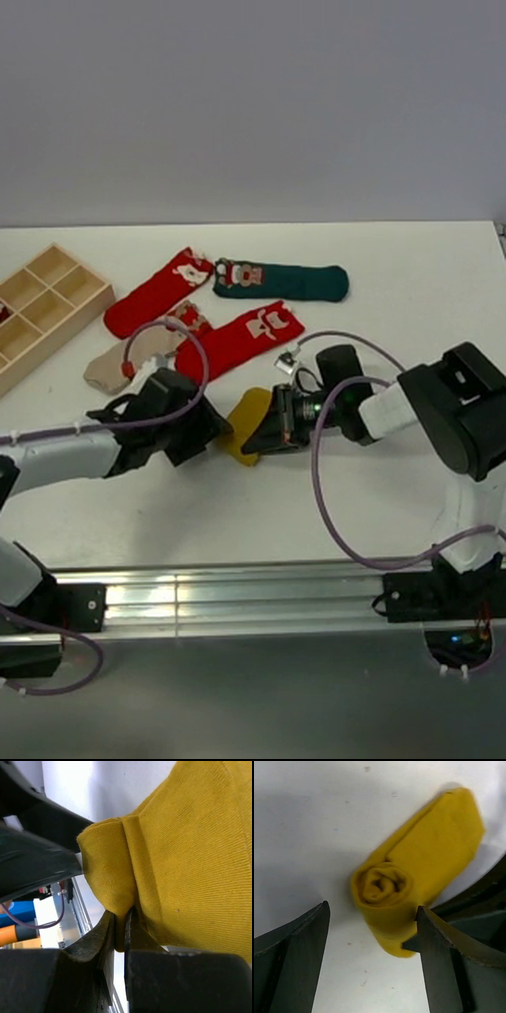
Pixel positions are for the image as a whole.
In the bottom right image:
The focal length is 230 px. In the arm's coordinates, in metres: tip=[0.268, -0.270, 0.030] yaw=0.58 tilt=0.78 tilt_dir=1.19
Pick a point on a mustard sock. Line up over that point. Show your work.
Mustard sock: pixel (430, 851)
Going straight down, the gripper lands at: (372, 908)
Offset right in the image ≈ 0.066 m
Offset up in the image ≈ 0.021 m
Image right, in the arm's axes = (cos(yaw), sin(yaw)) = (cos(0.58), sin(0.58)) = (0.836, 0.548)
Image up, in the arm's axes = (-sin(yaw), cos(yaw)) = (-0.548, 0.836)
Move = offset right * image right + offset up * image up = 0.066 * (0.836, 0.548) + 0.021 * (-0.548, 0.836) = (0.044, 0.054) m
Goal = tip + move = (0.268, -0.270) + (0.044, 0.054) = (0.312, -0.216) m
Distance to move = sqrt(0.044^2 + 0.054^2) = 0.070 m
Lined up to begin with (within 0.02 m)? 0.070 >= 0.02, so no
